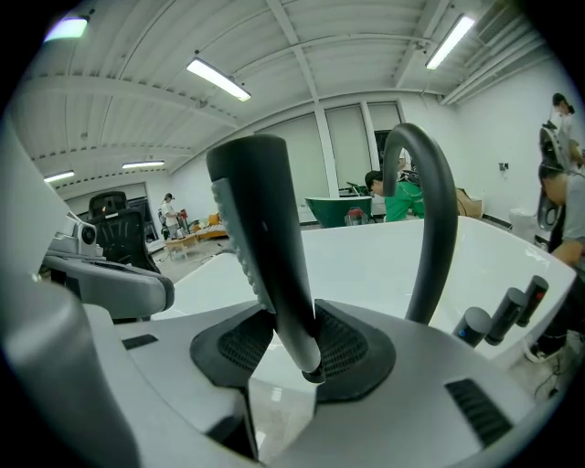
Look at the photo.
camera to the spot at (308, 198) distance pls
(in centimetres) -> 255.0 cm
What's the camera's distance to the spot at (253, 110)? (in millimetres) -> 2467 mm
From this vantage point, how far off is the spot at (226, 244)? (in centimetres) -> 297.4 cm
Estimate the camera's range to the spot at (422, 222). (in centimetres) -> 63.2 cm
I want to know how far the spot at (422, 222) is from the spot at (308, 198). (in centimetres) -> 206.2 cm
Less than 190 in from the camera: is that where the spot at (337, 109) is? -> yes
